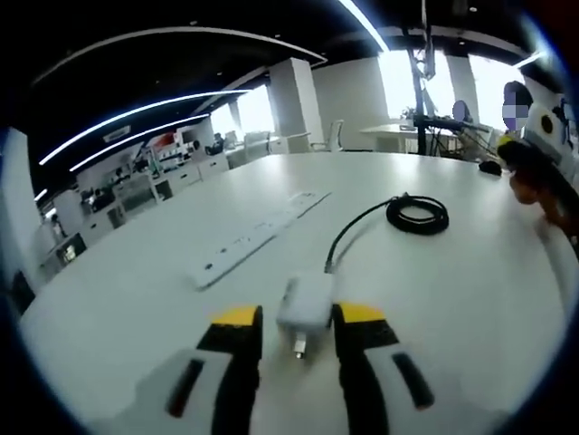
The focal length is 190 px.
How far are the surface at (394, 122) and the surface at (231, 104) from each other?
=> 515 centimetres
what's the real distance the surface at (138, 182) to the surface at (294, 201)
=> 192 centimetres
how far away is the surface at (138, 182) from the camera in this shot
=> 143 centimetres
How much distance separates the camera from the surface at (394, 122)?
=> 365 centimetres
Give the depth of the surface at (294, 201) relative to the camera.
=> 37 centimetres
What's the spatial distance between the surface at (380, 267) and the surface at (264, 147)?
=> 270 centimetres
Quick one: how much further out is the surface at (197, 124) than the surface at (380, 267)?
=> 502 centimetres
